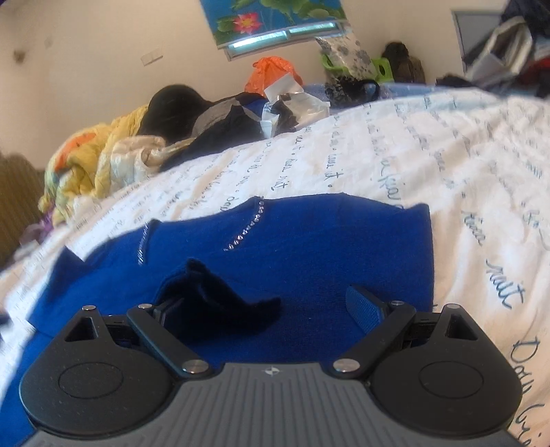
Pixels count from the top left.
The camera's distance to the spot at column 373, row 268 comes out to 0.143 m.
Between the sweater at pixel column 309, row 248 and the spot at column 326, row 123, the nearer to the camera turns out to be the sweater at pixel column 309, row 248.
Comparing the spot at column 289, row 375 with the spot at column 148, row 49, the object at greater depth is the spot at column 148, row 49.
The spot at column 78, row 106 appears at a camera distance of 1.457 m.
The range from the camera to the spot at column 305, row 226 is 0.226 m.
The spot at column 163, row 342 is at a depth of 0.067 m.
